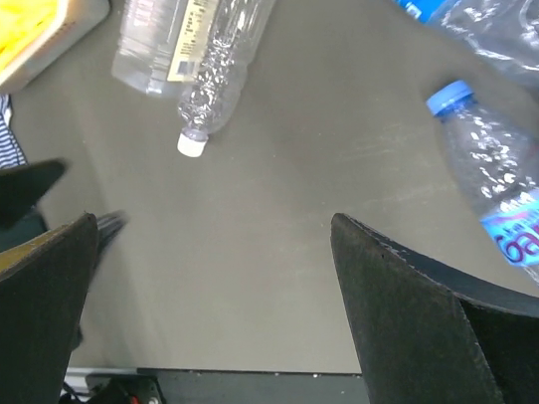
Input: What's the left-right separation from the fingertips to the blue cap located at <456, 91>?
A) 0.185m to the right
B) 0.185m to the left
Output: A)
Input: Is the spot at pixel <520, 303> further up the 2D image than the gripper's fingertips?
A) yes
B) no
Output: B)
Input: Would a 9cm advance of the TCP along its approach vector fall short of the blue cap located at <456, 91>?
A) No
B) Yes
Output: B)
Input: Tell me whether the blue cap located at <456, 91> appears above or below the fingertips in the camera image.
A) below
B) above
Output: B)
